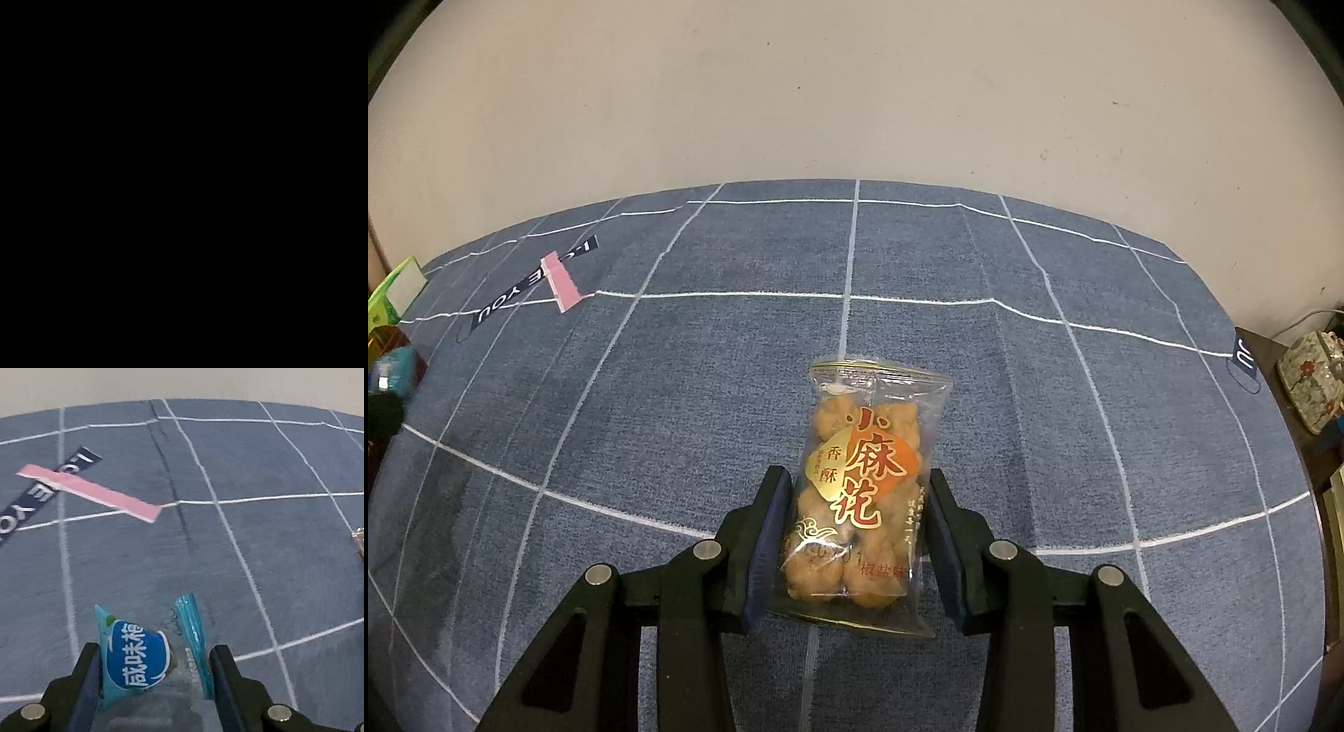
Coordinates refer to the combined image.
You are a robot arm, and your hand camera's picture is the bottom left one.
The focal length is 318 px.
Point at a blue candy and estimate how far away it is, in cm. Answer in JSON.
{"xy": [136, 660], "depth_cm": 10.5}
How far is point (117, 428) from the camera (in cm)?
29.6
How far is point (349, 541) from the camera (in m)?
0.24
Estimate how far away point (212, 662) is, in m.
0.11
